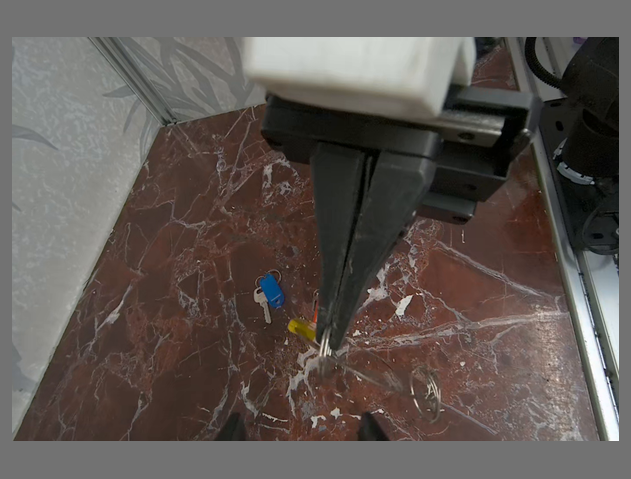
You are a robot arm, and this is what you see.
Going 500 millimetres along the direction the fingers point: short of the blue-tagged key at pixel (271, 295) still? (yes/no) No
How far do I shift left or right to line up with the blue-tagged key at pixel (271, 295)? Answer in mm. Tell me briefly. Roughly 36 millimetres left for the blue-tagged key at pixel (271, 295).
